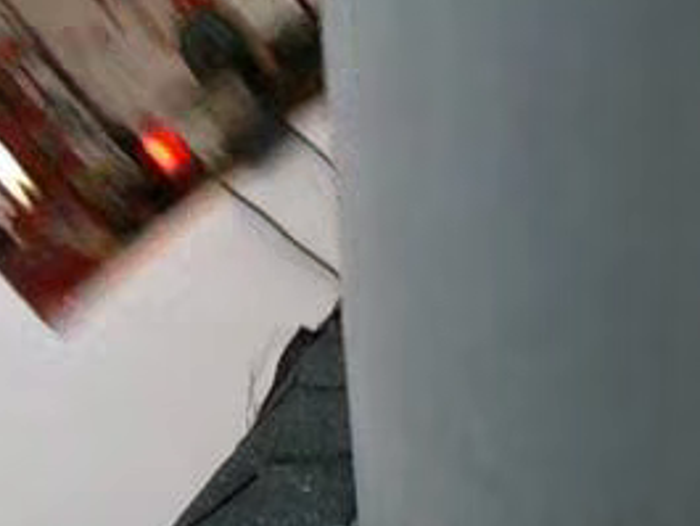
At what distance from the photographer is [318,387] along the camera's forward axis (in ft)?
0.265

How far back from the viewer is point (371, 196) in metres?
0.056

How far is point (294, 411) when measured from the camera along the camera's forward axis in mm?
79

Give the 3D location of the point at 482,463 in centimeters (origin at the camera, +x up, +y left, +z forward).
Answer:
(-1.0, -0.7, 5.3)

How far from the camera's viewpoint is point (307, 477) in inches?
2.86

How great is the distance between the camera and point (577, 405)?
5.1 centimetres

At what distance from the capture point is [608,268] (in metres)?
0.049

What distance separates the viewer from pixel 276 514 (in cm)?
7.0

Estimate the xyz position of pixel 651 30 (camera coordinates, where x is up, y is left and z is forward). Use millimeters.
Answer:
(11, -14, 46)

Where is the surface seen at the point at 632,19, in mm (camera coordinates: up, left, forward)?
(11, -13, 46)

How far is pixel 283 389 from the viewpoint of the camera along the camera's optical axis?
0.083m

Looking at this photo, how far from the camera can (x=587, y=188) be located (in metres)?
0.049
